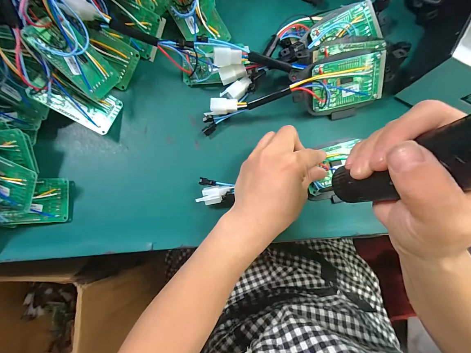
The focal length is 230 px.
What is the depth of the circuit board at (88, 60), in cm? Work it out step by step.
Edge pixels: (29, 25), (107, 94)
Actual span ≈ 10.4 cm
Span in pixels = √((107 - 29)² + (94 - 25)²) = 104 px
Distance from the camera = focal length · actual span / span in pixels = 230 · 10.4 / 104 = 23.0 cm
